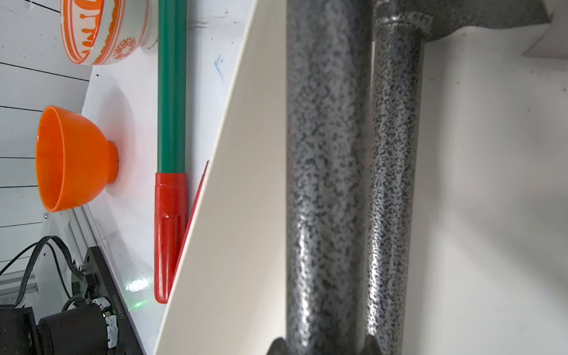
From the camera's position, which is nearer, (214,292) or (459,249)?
(459,249)

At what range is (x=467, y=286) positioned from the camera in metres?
0.12

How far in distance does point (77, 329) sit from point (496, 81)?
422mm

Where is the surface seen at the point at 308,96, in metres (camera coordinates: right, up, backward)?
(0.006, 0.018, -0.068)

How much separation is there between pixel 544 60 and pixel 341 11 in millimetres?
101

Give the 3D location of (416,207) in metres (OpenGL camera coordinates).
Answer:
(0.068, -0.014, -0.139)

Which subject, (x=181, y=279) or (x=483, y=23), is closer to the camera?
(x=483, y=23)

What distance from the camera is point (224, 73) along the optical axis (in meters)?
0.25

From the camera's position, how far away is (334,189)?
0.219ft

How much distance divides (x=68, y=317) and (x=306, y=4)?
396 mm

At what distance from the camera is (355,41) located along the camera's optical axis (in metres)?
0.07

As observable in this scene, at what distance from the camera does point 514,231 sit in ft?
0.36

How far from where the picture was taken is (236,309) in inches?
6.81

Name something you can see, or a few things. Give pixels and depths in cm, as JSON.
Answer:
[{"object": "shallow cream-white plastic storage box", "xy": [545, 244], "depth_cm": 10.2}, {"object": "grey speckled handle", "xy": [327, 155], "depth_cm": 6.7}]

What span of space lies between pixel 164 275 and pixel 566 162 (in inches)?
10.90

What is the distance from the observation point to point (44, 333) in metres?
0.32

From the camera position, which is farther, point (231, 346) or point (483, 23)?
point (231, 346)

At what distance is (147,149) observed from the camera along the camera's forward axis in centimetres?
32.8
